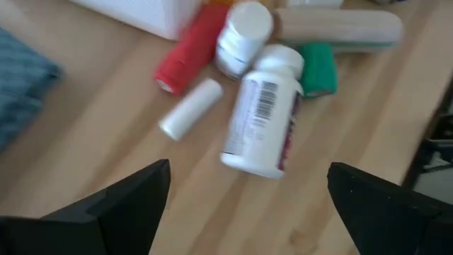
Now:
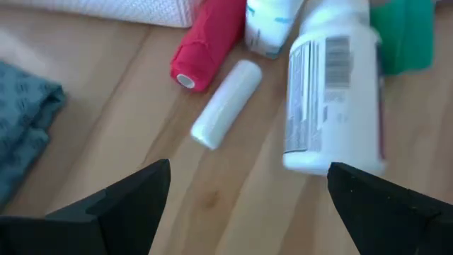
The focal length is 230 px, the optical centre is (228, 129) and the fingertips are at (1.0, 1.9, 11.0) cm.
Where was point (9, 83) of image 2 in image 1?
[17, 58]
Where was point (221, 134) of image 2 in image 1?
[184, 131]
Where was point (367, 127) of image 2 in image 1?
[273, 147]
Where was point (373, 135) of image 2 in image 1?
[276, 153]
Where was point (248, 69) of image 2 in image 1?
[212, 86]
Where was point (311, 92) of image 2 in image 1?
[245, 115]
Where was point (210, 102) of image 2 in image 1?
[179, 106]
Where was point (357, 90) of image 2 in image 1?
[273, 122]
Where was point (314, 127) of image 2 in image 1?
[242, 139]
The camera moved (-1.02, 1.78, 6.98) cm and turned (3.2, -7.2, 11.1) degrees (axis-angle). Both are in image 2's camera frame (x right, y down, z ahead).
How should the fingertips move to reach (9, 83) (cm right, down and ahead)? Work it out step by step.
In image 1: (17, 58)
Lens distortion: small
With the camera's turn undone = (17, 58) rotated by (-3.2, 7.2, -11.1) degrees = (59, 113)
Parallax in x = 59 - 9 = 50 px
Pixels from centre = 59 - 228 = -169 px
Depth = (focal length × move right - pixels from centre × move ahead) / parallax = (230 × (-1.02) - (-169) × 6.98) / 50 = (-234.6 - (-1179.62)) / 50 = 945.02 / 50 = 18.9 cm
Right of the camera ≈ -18.2 cm
Down from the camera ≈ -3.8 cm
Offset = (right, down, depth) - fingertips = (-18.2, -3.8, 18.9) - (1.0, 1.9, 11.0) = (-19.2, -5.7, 7.9) cm
Between the fingers? no
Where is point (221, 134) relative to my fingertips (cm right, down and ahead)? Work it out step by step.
In image 1: (184, 131)
Lens distortion: small
With the camera's turn undone = (184, 131) rotated by (-3.2, 7.2, -11.1) degrees = (216, 149)
Parallax in y = 149 - 134 = 15 px
Pixels from centre = 149 - 129 = 20 px
Depth = (focal length × move down - pixels from centre × move ahead) / parallax = (230 × 1.78 - 20 × 6.98) / 15 = (409.4 - 139.6) / 15 = 269.8 / 15 = 18.0 cm
Right of the camera = (x - centre x) × depth / focal length = (221 - 228) × 18.0 / 230 = -0.5 cm
Down from the camera = (y - centre y) × depth / focal length = (134 - 129) × 18.0 / 230 = 0.4 cm
Offset = (right, down, depth) - fingertips = (-0.5, 0.4, 18.0) - (1.0, 1.9, 11.0) = (-1.5, -1.5, 7.0) cm
Between the fingers? no
